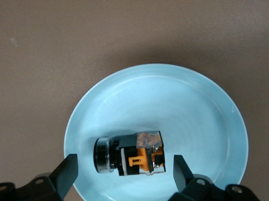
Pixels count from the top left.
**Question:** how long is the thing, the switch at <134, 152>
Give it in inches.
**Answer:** 2.6 inches

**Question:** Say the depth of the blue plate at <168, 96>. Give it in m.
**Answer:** 0.165 metres

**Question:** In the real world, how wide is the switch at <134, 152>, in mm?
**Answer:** 39 millimetres

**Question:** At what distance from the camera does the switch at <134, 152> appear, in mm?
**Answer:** 148 millimetres

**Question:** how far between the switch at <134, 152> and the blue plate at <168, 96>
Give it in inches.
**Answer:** 2.5 inches

